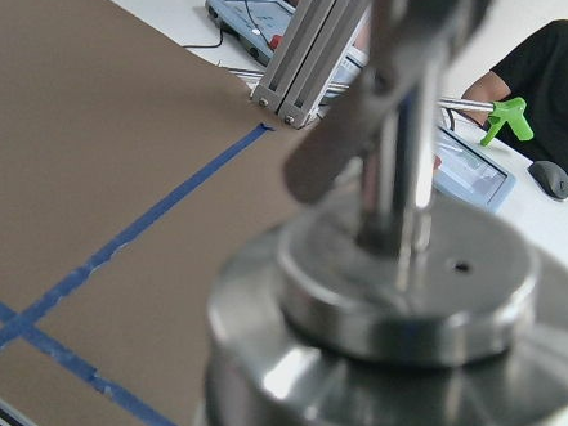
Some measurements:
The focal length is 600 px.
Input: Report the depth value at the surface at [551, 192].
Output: Estimated at 45.3 inches.
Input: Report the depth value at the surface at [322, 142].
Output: Estimated at 5.3 inches.
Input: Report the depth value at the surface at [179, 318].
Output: Estimated at 15.0 inches.
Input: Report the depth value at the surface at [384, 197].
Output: Estimated at 5.3 inches.
